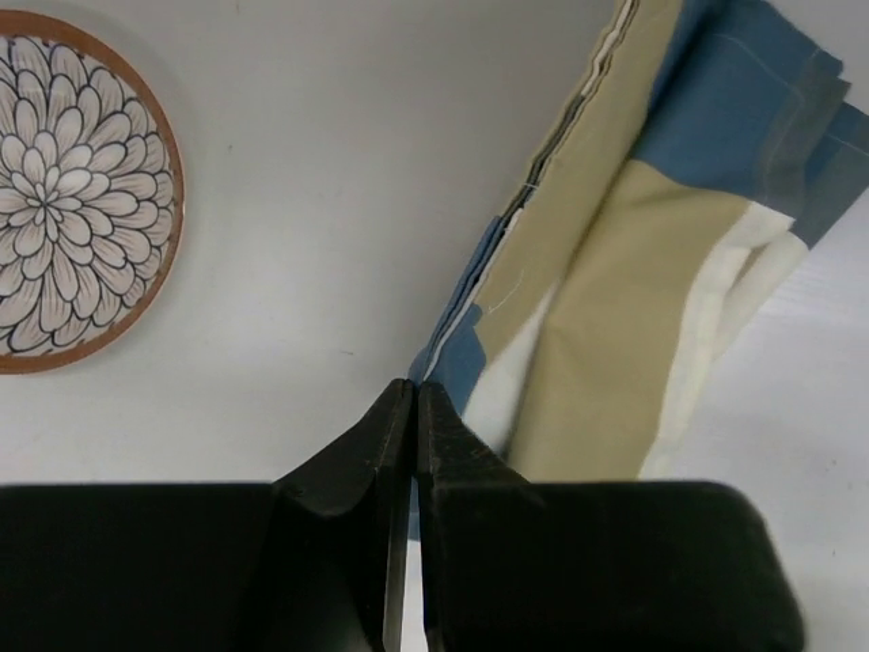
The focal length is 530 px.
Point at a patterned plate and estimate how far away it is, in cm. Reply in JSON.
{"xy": [91, 182], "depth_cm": 32.3}
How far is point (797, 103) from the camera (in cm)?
27.9
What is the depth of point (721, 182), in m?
0.283
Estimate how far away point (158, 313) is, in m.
0.332
